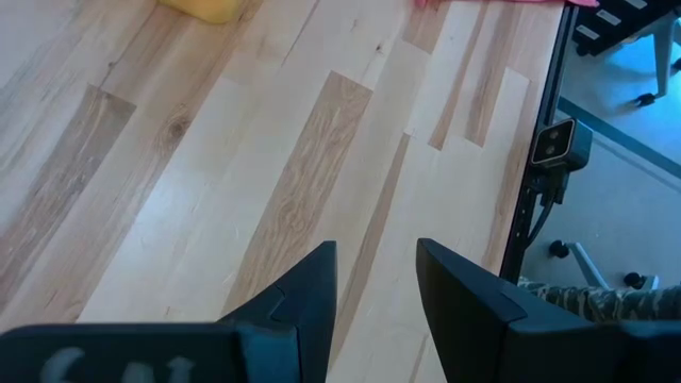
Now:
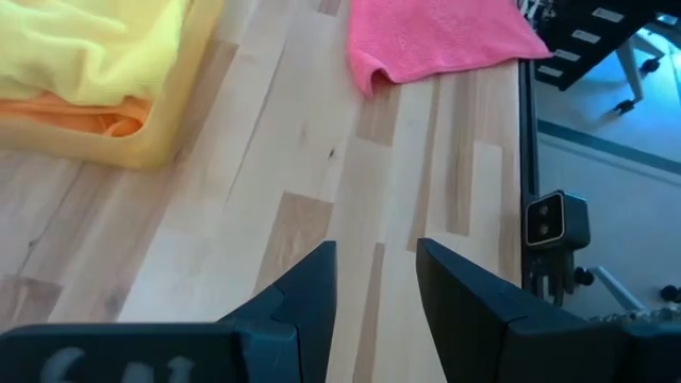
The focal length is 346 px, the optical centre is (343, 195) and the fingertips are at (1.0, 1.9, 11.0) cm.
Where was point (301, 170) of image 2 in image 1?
[349, 56]
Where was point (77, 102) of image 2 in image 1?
out of view
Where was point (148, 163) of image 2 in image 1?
[215, 17]
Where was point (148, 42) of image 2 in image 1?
out of view
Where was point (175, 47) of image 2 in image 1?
out of view
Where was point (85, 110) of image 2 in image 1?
out of view
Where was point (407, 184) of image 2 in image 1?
[439, 90]
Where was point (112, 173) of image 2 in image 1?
[182, 18]
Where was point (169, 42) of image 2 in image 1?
out of view
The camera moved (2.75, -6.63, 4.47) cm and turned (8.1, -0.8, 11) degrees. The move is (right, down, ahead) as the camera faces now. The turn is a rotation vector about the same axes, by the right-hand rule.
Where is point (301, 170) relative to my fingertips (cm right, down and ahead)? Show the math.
In image 1: (349, 56)
Lens distortion: small
Without the rotation = (349, 56) rotated by (-8.1, 0.8, -11) degrees = (333, 111)
Parallax in y = 111 - 170 = -59 px
Pixels from centre = 111 - 195 = -84 px
Depth = (focal length × move down - pixels from centre × move ahead) / parallax = (346 × (-6.63) - (-84) × 4.47) / (-59) = (-2293.98 - (-375.48)) / (-59) = -1918.5 / (-59) = 32.5 cm
Right of the camera = (x - centre x) × depth / focal length = (301 - 343) × 32.5 / 346 = -3.9 cm
Down from the camera = (y - centre y) × depth / focal length = (170 - 195) × 32.5 / 346 = -2.3 cm
Offset = (right, down, depth) - fingertips = (-3.9, -2.3, 32.5) - (1.0, 1.9, 11.0) = (-4.9, -4.2, 21.5) cm
If I closed now, would that point be between the fingertips? no
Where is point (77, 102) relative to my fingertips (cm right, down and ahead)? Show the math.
In image 1: out of view, so can't triangulate
Depth ≈ 22.3 cm
Right of the camera ≈ -17.4 cm
Down from the camera ≈ -6.1 cm
Offset = (right, down, depth) - fingertips = (-17.4, -6.1, 22.3) - (1.0, 1.9, 11.0) = (-18.4, -8.0, 11.3) cm
If I closed now, would that point be between the fingertips? no
